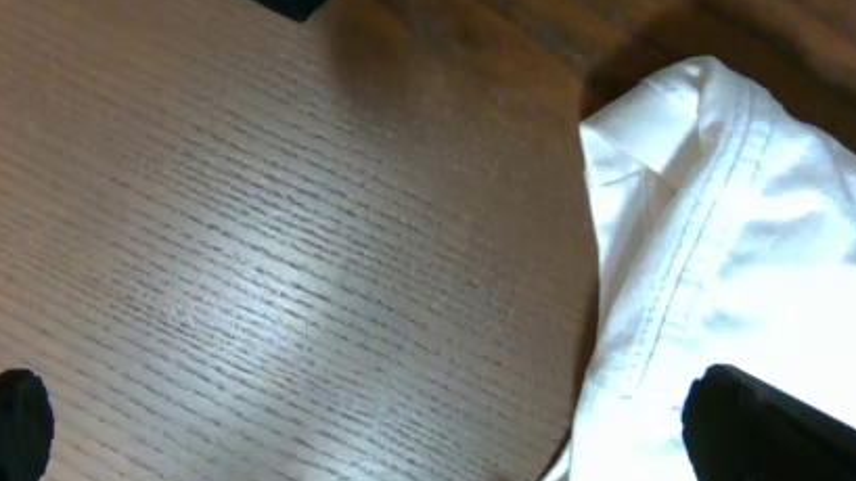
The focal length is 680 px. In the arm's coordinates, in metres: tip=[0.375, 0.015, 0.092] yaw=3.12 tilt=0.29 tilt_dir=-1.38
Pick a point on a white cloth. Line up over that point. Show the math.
White cloth: at (790, 275)
Going straight down, the gripper lands at: (387, 221)
Error right in the image ≈ 0.099 m
Error up in the image ≈ -0.005 m
Image right, in the arm's axes = (cos(yaw), sin(yaw)) = (cos(3.12), sin(3.12)) = (-1.000, 0.022)
Image up, in the arm's axes = (-sin(yaw), cos(yaw)) = (-0.022, -1.000)
Move = error right × image right + error up × image up = 0.099 × (-1.000, 0.022) + (-0.005) × (-0.022, -1.000) = (-0.099, 0.007) m
Goal = tip + move = (0.375, 0.015) + (-0.099, 0.007) = (0.276, 0.022) m
Length of the move = √((-0.099)² + 0.007²) = 0.099 m
Lined up before moving (within 0.02 m)? 0.099 ≥ 0.02, so no
